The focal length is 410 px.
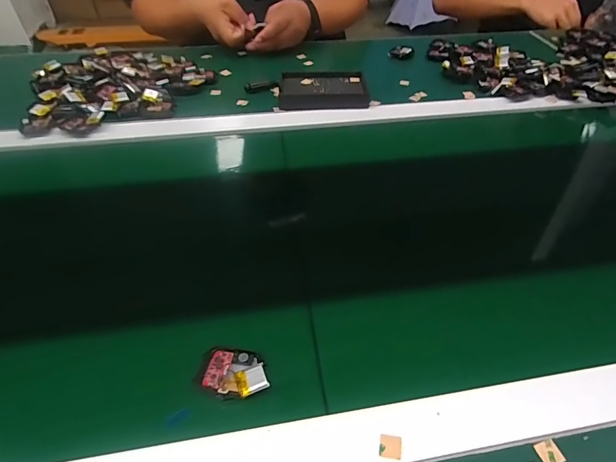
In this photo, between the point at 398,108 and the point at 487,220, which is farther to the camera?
the point at 487,220

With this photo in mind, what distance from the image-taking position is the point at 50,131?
1.871 feet

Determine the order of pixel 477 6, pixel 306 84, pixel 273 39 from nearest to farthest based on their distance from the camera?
1. pixel 306 84
2. pixel 273 39
3. pixel 477 6

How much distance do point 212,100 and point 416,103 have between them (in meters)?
0.318

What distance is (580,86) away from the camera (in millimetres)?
631

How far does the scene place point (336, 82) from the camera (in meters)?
0.652

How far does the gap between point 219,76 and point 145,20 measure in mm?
341

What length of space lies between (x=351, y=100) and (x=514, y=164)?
0.462 m

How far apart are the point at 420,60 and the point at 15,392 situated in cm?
88.2

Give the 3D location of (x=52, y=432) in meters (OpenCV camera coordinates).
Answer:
(-0.412, 0.327, 0.695)

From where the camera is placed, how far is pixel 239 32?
75.1 cm

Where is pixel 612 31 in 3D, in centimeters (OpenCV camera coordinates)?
(65.2, -42.8, 82.7)

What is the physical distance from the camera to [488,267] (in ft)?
3.220

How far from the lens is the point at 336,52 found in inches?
31.41

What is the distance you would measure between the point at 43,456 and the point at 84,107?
1.781 feet

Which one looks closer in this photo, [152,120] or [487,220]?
[152,120]

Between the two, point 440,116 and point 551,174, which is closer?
point 440,116

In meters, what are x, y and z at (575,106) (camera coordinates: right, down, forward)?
(0.430, -0.200, 0.625)

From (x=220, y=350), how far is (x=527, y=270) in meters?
0.879

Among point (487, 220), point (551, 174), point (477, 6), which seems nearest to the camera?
point (551, 174)

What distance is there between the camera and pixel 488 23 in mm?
1236

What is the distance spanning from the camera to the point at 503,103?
0.625 m

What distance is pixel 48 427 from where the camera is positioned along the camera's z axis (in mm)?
691
